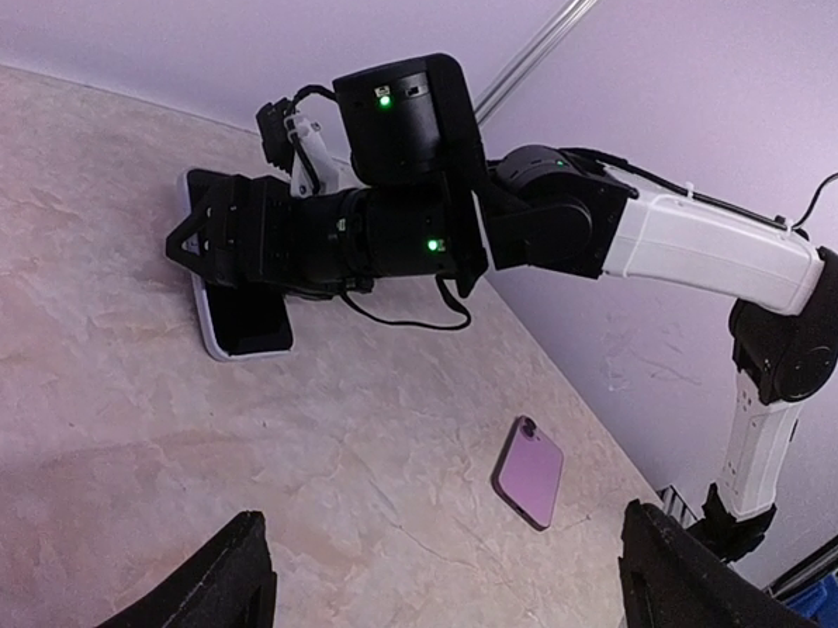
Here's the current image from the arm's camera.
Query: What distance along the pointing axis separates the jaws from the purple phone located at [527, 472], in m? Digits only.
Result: 0.273
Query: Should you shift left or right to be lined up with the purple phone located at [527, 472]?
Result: right
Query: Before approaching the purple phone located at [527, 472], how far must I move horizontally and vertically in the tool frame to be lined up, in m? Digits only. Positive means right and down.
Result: [0.086, 0.275]
